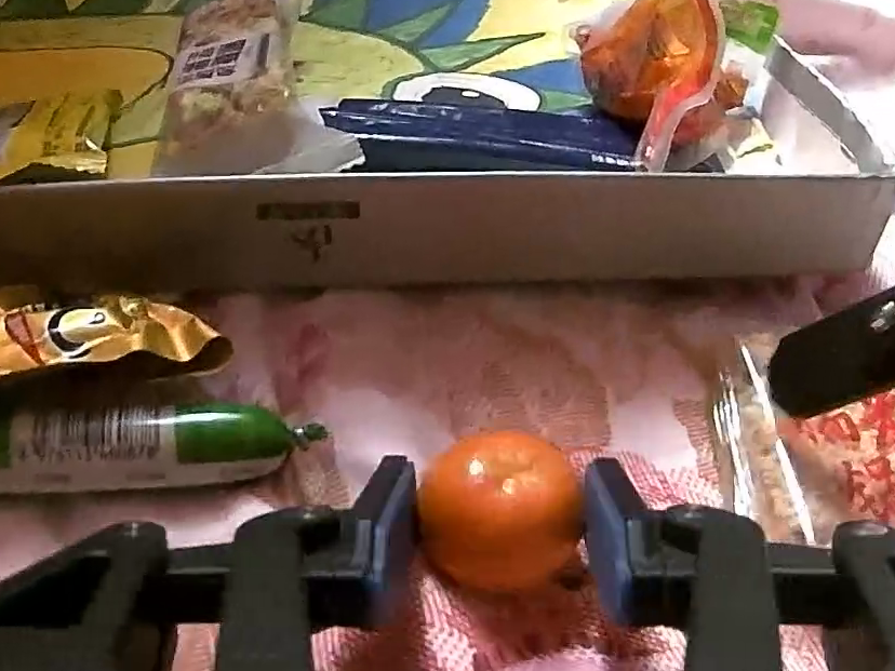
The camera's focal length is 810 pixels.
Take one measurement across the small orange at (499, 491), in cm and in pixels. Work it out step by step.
True size ≈ 3.0 cm
Edges: (499, 431), (499, 592)
Size in pixels = 592 − 431 = 161 px
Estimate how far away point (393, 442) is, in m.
0.18
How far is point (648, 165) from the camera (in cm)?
22.5
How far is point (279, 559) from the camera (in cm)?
8.9
